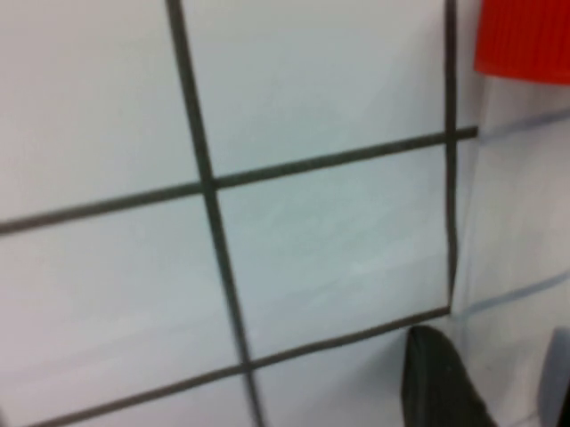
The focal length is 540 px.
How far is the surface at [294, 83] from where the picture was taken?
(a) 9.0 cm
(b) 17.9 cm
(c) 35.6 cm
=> (a)
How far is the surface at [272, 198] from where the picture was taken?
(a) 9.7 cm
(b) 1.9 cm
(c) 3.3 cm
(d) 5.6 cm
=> (a)
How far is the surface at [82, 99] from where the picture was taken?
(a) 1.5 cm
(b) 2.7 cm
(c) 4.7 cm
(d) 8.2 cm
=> (d)
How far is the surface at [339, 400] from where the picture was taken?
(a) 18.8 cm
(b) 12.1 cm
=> (b)
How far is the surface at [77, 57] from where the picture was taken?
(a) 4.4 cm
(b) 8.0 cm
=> (b)
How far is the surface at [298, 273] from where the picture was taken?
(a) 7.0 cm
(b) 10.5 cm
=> (b)
